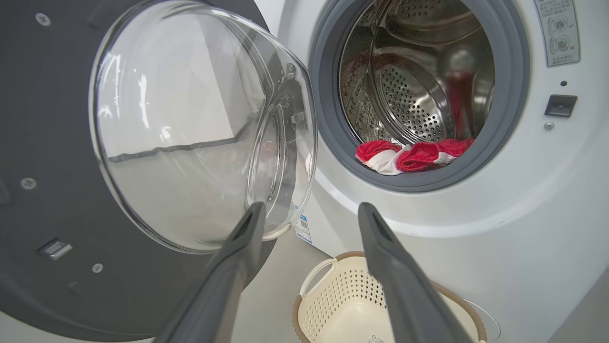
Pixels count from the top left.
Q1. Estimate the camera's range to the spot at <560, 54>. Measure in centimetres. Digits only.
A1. 21.6

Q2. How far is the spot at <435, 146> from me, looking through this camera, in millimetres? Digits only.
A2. 420

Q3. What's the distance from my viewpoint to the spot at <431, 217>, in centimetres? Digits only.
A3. 41.0

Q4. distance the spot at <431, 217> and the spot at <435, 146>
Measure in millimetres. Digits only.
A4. 128

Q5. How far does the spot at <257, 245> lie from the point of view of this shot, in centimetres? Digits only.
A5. 9.4

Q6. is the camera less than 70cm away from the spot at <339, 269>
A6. Yes

